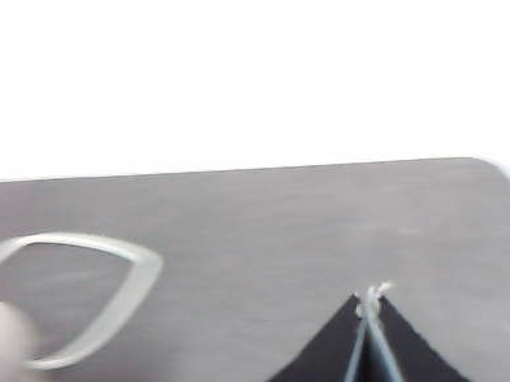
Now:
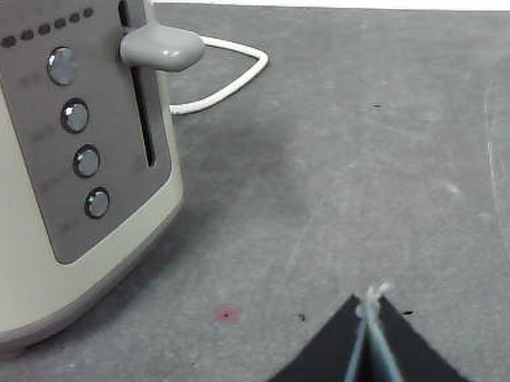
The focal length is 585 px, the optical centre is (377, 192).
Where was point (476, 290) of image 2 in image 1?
out of view
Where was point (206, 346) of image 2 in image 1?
out of view
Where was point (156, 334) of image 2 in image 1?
out of view
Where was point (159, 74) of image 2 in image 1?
out of view
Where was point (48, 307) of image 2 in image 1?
out of view
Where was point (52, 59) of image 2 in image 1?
out of view
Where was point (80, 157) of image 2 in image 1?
out of view
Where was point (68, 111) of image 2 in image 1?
out of view
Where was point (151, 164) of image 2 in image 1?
out of view
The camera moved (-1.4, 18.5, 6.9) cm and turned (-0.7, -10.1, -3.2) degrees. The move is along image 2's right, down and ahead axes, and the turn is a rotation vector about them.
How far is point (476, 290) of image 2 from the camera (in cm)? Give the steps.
Match in image 1: out of view, so can't triangulate
Depth by eye ≈ 31.0 cm
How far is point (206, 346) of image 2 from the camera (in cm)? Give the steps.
Match in image 1: out of view, so can't triangulate
Depth by eye ≈ 27.0 cm
